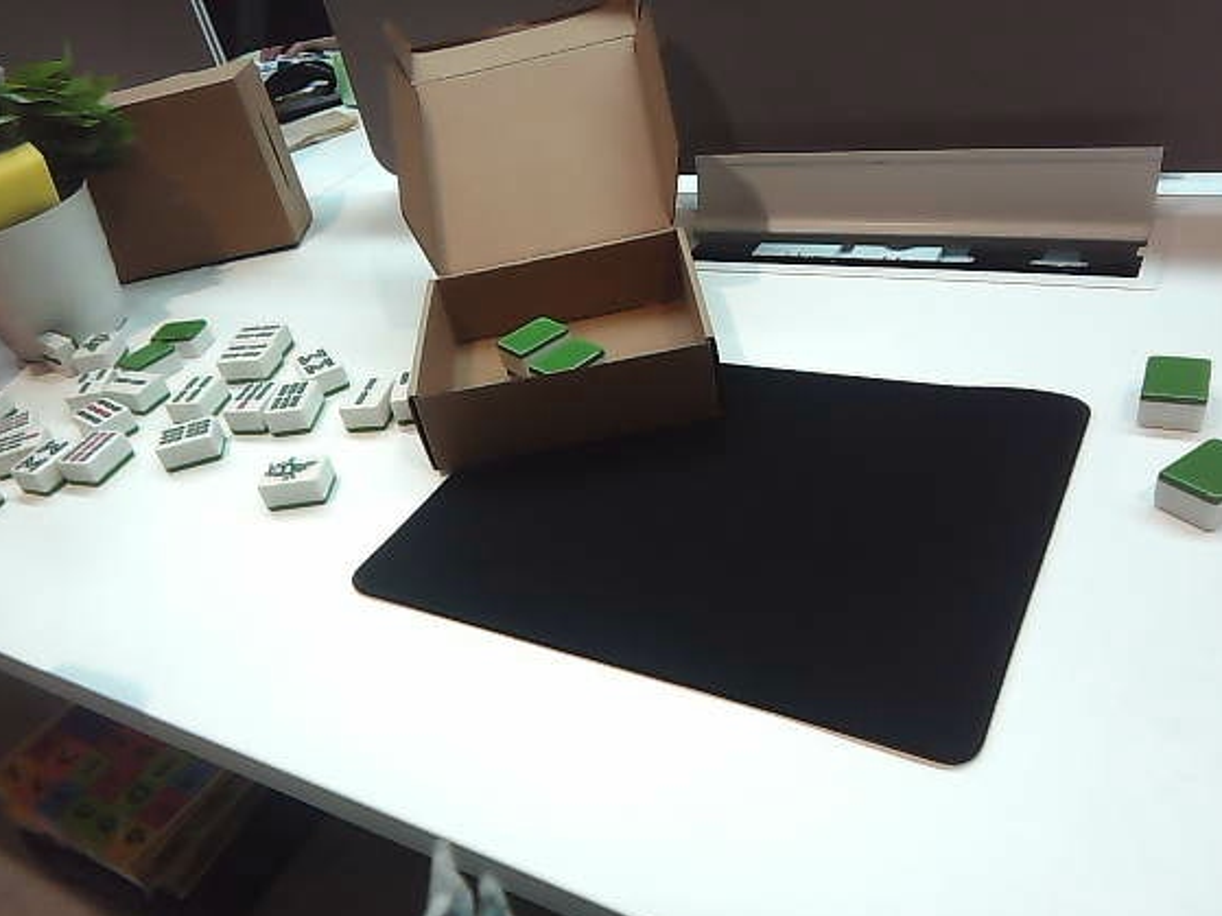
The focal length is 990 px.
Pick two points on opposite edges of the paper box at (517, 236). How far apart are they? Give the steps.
Real size ≈ 19.5 cm
Edges: (424, 249), (672, 217)
Size in the image = √((672 − 424)² + (249 − 217)²) = 250 px
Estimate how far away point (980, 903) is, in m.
0.375
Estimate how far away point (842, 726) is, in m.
0.448
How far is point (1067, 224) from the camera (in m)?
0.764
